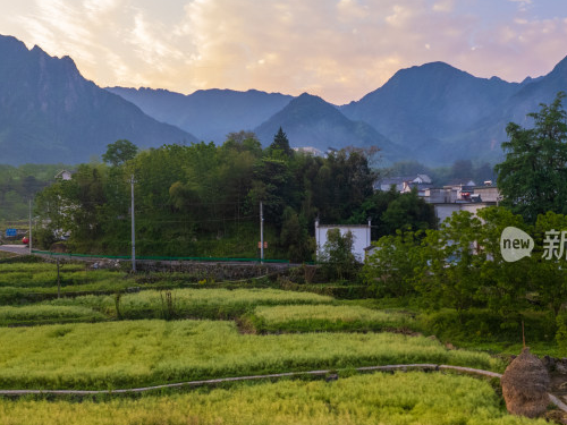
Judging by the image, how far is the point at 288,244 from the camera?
5823 cm

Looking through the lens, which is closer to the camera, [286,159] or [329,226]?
[329,226]

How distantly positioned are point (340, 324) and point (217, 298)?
1161 centimetres

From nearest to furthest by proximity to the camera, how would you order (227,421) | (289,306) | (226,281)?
(227,421), (289,306), (226,281)

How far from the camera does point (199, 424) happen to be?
1517 cm

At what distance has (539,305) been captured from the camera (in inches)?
1197

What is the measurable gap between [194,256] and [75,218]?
1783 cm

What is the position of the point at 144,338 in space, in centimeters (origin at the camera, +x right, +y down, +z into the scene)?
(-744, 677, 2709)

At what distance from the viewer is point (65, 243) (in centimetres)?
7103

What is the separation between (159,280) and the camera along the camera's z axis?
1914 inches

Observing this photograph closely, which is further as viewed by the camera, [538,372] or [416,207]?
[416,207]

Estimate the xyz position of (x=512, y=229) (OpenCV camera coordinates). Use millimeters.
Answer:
(12785, 968, 28054)

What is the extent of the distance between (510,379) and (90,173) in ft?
205

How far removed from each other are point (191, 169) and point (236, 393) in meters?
49.6

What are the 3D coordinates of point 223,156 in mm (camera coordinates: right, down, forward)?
(-7821, -7239, 67917)

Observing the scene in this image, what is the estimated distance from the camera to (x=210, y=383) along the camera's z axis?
65.0 feet

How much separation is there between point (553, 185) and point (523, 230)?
23606 mm

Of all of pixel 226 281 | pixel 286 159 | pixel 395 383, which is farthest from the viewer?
pixel 286 159

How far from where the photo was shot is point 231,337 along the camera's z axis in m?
27.4

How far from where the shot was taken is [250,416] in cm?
1569

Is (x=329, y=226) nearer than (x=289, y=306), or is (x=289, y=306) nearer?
(x=289, y=306)

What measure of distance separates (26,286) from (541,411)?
4107 centimetres

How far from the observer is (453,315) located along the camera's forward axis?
30.4 m
